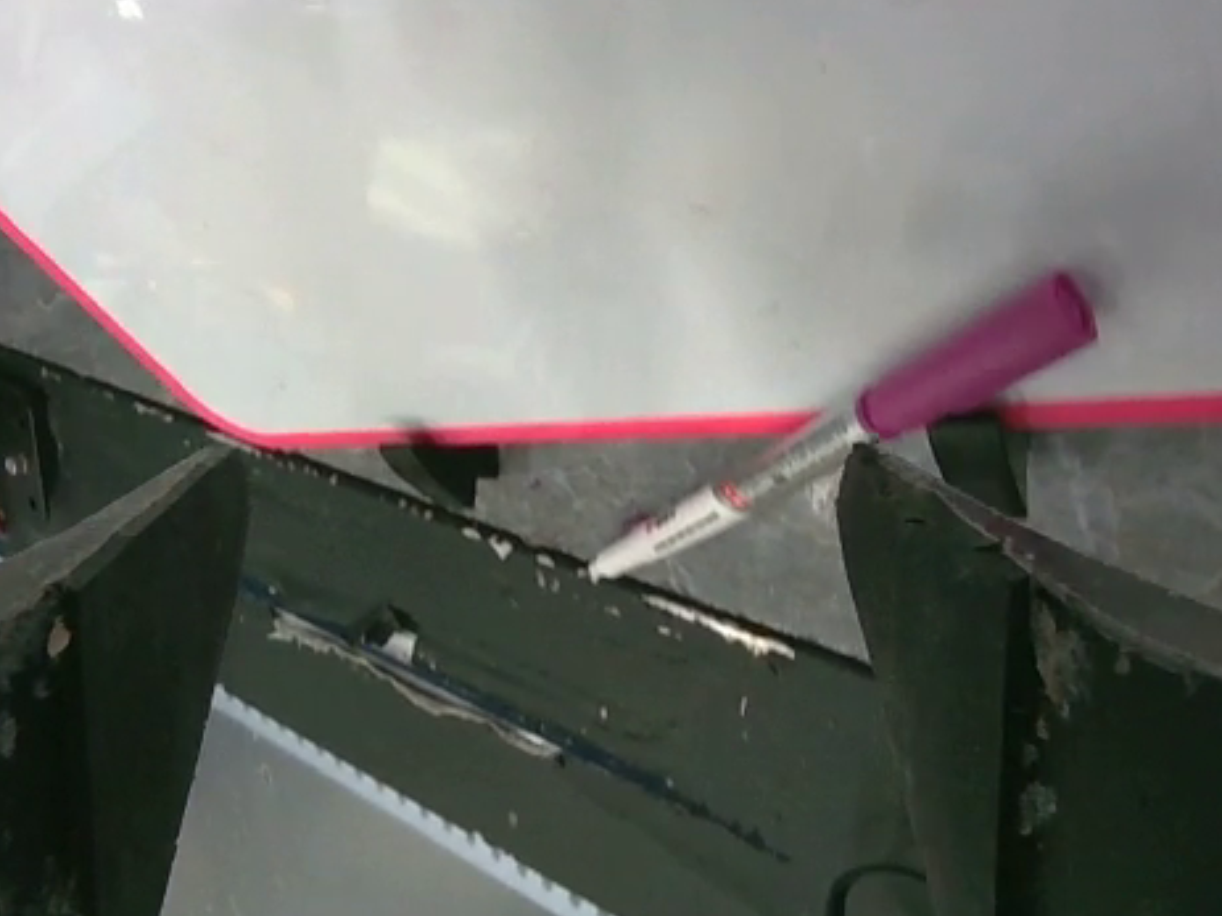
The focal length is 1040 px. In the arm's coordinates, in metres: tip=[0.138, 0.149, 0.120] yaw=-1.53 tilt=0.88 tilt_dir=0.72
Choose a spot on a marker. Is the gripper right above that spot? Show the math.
Marker: at (1046, 320)
Spot straight below the gripper: (761, 370)
Error right in the image ≈ 0.054 m
Error up in the image ≈ 0.019 m
Image right, in the arm's axes = (cos(yaw), sin(yaw)) = (cos(-1.53), sin(-1.53)) = (0.041, -0.999)
Image up, in the arm's axes = (-sin(yaw), cos(yaw)) = (0.999, 0.041)
Move = error right · image right + error up · image up = 0.054 · (0.041, -0.999) + 0.019 · (0.999, 0.041) = (0.021, -0.053) m
Target = tip + move = (0.138, 0.149) + (0.021, -0.053) = (0.159, 0.096) m
Distance to move = √(0.021² + (-0.053)²) = 0.057 m
Lined up (within 0.02 m)? 0.057 ≥ 0.02, so no
